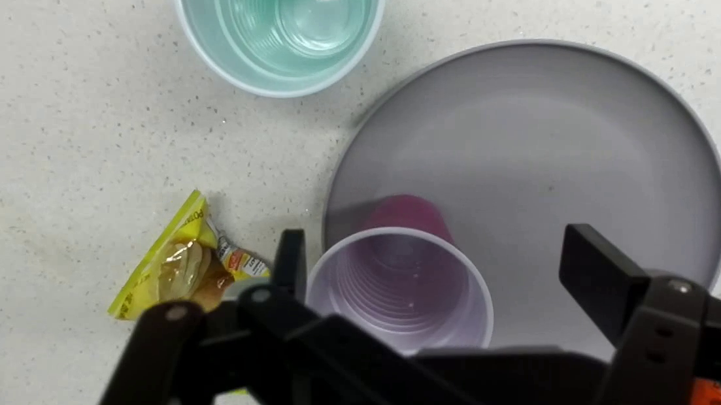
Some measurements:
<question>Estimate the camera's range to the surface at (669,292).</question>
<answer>Around 0.112m.</answer>
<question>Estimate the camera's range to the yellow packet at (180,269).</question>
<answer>Around 0.313m.</answer>
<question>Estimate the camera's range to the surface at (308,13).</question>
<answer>Around 0.311m.</answer>
